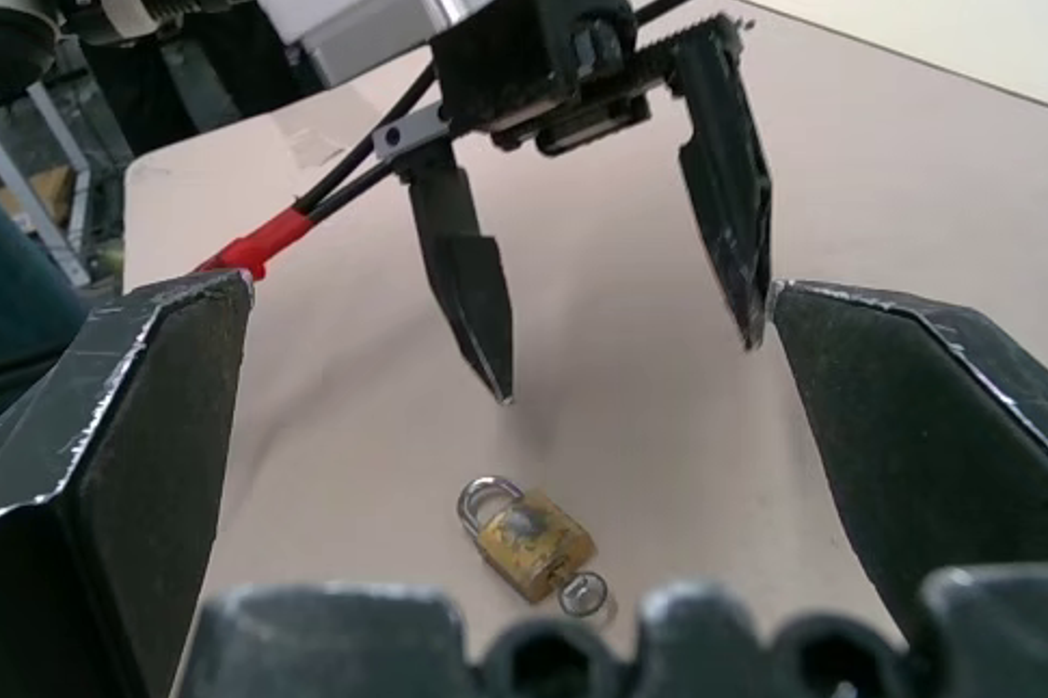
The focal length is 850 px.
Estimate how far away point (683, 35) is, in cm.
20.3
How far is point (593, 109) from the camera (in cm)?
22.3
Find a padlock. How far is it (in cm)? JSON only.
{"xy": [530, 539], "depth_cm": 21.6}
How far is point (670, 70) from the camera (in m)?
0.208
